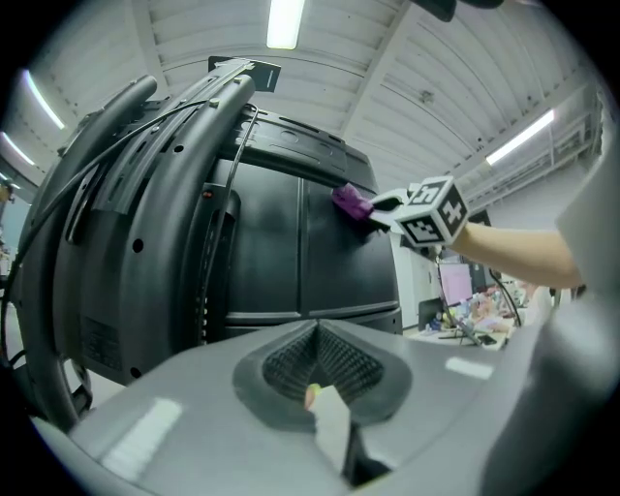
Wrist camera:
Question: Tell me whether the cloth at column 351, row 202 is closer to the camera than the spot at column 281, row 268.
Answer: no

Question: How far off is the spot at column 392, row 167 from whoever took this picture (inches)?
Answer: 76.3 inches

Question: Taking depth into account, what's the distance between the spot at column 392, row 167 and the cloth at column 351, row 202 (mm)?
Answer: 2310 millimetres

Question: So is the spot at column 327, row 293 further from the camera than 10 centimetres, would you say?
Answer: yes

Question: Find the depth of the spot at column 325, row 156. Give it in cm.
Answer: 23.0 centimetres

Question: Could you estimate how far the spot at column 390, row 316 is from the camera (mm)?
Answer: 274 millimetres

